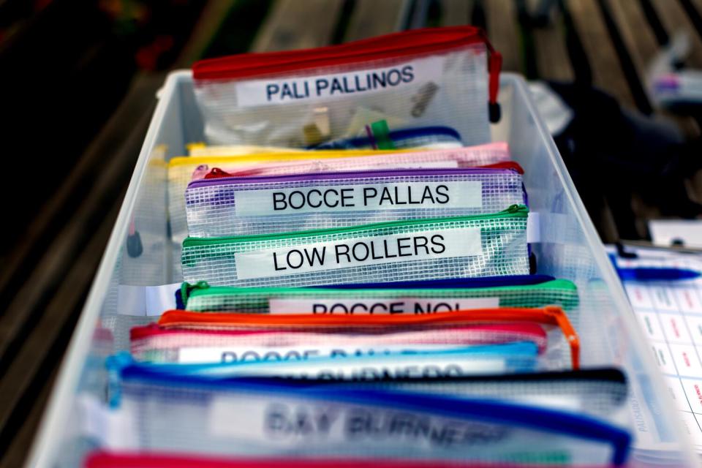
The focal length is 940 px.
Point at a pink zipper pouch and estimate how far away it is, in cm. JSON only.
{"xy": [317, 343], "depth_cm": 52.6}
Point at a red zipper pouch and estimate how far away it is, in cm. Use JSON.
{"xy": [352, 89], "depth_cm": 69.9}
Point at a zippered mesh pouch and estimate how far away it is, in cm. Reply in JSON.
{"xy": [365, 362], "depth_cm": 50.4}
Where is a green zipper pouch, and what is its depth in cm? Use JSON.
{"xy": [376, 300], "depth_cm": 55.5}
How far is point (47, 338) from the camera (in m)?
0.952
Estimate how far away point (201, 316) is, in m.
0.543
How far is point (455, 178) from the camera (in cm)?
61.3
